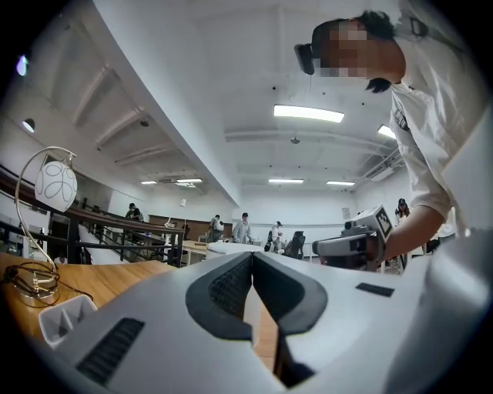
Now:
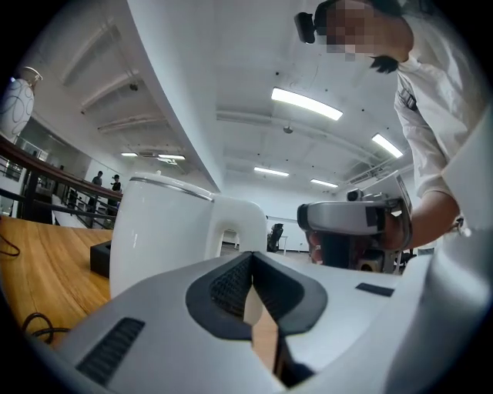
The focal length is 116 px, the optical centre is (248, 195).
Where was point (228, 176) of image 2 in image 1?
[244, 191]
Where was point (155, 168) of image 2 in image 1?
[176, 192]
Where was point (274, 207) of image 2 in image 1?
[294, 214]
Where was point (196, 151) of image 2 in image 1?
[212, 173]
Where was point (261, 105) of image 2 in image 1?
[265, 121]
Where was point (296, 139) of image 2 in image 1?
[305, 147]
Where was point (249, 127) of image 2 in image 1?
[257, 143]
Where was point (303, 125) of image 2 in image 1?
[308, 132]
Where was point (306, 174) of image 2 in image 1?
[321, 177]
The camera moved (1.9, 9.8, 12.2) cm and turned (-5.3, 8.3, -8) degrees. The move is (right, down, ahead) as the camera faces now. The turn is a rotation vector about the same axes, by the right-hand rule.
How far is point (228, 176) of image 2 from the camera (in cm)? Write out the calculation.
In image 1: (244, 191)
Lens distortion: small
With the camera's turn undone = (244, 191) rotated by (5.3, -8.3, 8) degrees = (228, 178)
Disparity in y = 178 − 176 = 2 px, too small to triangulate
Depth ≈ 515.8 cm
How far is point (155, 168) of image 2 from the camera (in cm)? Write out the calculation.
In image 1: (176, 192)
Lens distortion: too large to triangulate
Depth ≈ 497.1 cm
